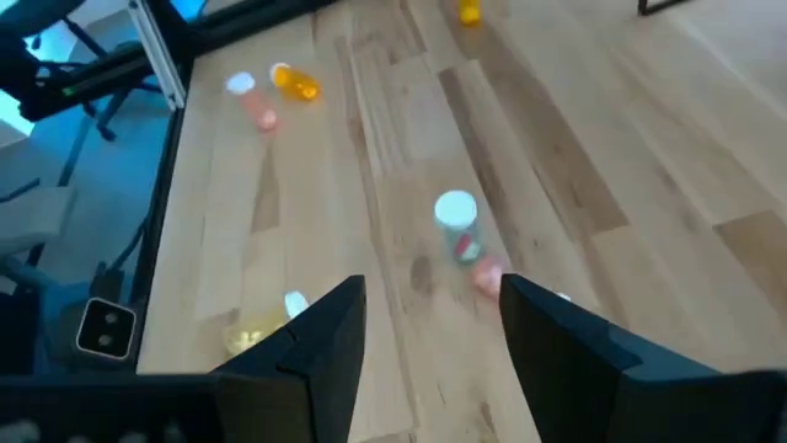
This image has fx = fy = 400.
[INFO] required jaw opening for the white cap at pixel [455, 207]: 26 mm
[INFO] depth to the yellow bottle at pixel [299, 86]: 455 mm
